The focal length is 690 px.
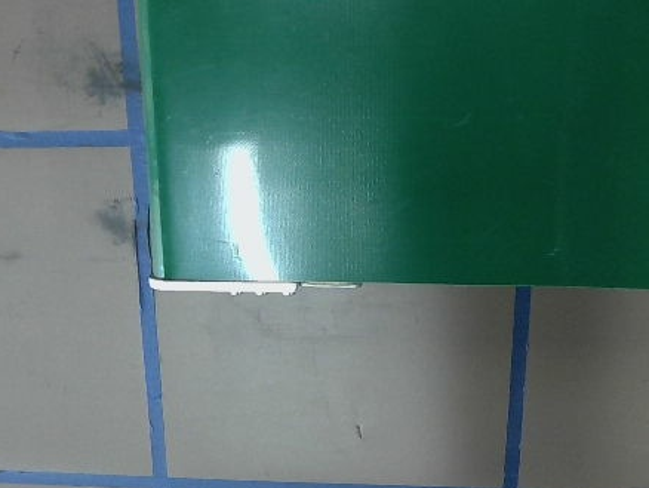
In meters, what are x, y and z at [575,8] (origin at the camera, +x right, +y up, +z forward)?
(0.121, 0.113, 0.326)

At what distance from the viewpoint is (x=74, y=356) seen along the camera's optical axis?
0.468 m

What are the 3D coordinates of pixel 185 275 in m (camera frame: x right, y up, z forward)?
(-0.074, -0.017, 0.373)

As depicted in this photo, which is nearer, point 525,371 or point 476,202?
point 476,202

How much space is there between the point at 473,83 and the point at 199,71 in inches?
5.41

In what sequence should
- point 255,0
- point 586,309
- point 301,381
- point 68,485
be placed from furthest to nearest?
point 68,485
point 301,381
point 586,309
point 255,0

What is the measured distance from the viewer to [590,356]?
431 mm

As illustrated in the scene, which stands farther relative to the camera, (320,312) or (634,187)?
(320,312)

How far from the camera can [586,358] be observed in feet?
1.417

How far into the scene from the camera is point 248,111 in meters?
0.353

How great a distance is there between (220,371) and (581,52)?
29.4 centimetres

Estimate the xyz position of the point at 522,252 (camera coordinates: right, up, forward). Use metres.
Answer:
(0.103, -0.005, 0.352)

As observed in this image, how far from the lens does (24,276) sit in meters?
0.459

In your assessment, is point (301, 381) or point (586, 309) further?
point (301, 381)

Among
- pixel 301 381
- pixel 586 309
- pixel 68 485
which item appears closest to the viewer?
pixel 586 309

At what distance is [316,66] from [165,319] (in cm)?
20.4

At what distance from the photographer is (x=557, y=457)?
44.8 cm

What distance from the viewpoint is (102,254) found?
450mm

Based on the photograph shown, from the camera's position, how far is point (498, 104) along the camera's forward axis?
339 millimetres

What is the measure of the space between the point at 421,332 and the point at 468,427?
0.074 m

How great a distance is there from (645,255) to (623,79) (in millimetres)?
90

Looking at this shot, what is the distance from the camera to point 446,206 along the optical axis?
352 millimetres

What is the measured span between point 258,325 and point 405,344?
0.096 m
